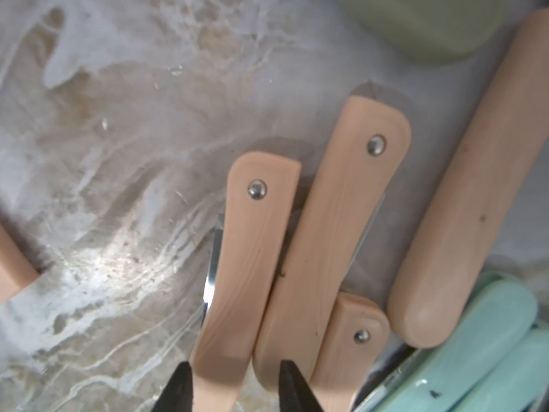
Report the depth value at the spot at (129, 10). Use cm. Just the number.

7.9

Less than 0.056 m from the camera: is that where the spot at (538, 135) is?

No

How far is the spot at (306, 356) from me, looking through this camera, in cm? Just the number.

9.9

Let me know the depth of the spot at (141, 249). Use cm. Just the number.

9.4

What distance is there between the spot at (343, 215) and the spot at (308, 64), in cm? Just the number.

4.4

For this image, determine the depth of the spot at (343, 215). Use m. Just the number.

0.090

